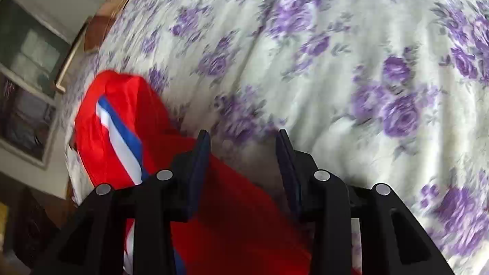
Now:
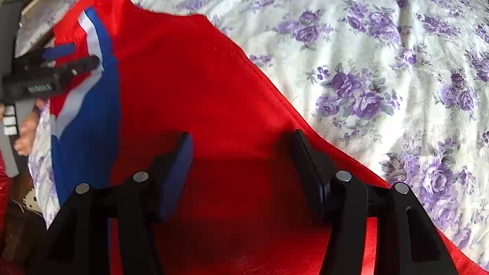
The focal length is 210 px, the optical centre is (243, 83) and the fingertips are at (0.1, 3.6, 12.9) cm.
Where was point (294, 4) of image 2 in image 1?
[364, 40]
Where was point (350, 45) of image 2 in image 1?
[463, 120]
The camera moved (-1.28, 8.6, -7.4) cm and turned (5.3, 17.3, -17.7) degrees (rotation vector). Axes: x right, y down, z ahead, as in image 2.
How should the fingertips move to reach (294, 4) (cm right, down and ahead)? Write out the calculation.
Same point in image 1: (364, 40)
Lens distortion: too large to triangulate
Estimated depth ≈ 20.5 cm
Right of the camera ≈ 5.3 cm
Down from the camera ≈ -8.4 cm
Offset = (right, down, depth) - fingertips = (5.3, -8.4, 20.5) - (0.1, 3.6, 12.9) = (5.2, -12.0, 7.6) cm
Would closing now pinch that exact spot? no
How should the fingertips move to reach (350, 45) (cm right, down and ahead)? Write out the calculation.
Same point in image 1: (463, 120)
Lens distortion: too large to triangulate
Estimated depth ≈ 15.4 cm
Right of the camera ≈ 8.7 cm
Down from the camera ≈ -3.1 cm
Offset = (right, down, depth) - fingertips = (8.7, -3.1, 15.4) - (0.1, 3.6, 12.9) = (8.6, -6.7, 2.5) cm
Would closing now pinch that exact spot? no
